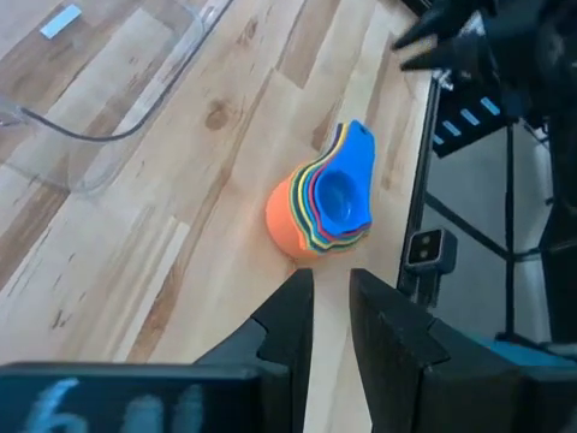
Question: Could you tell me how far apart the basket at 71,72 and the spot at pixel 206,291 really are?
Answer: roughly 0.204 metres

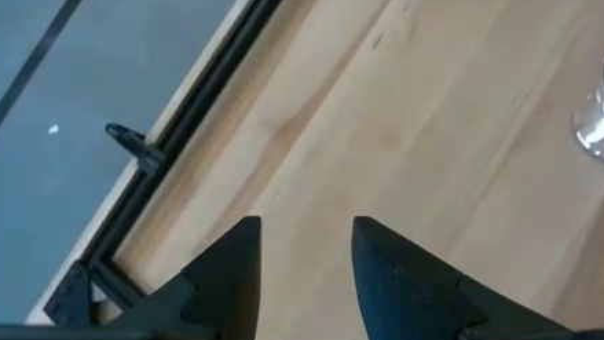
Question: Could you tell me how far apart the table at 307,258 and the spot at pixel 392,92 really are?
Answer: roughly 0.161 metres

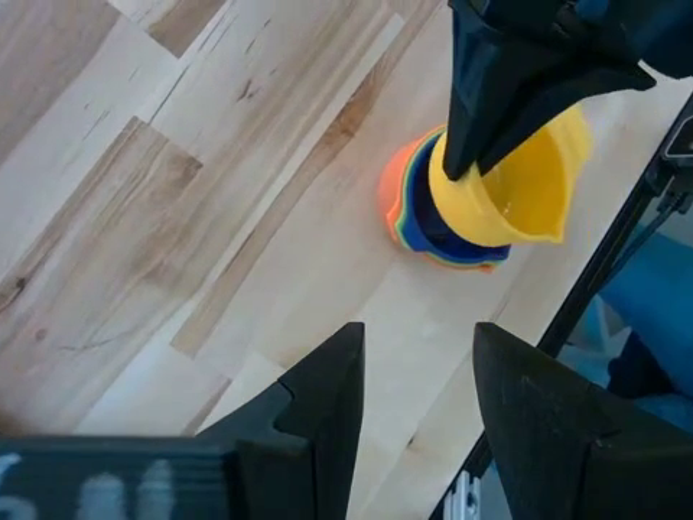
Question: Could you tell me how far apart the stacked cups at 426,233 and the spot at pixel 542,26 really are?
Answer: roughly 0.125 metres

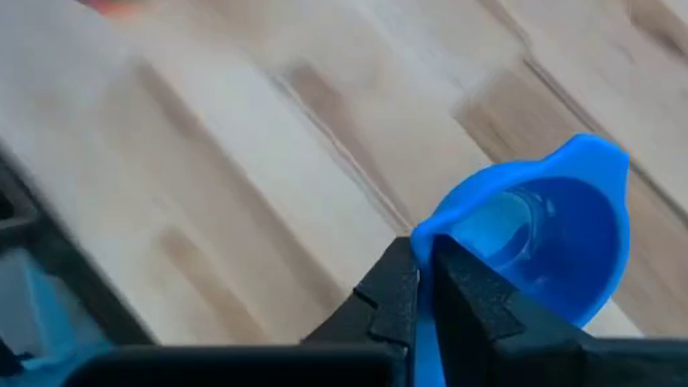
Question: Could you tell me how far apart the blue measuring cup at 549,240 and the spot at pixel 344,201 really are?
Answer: roughly 0.094 metres

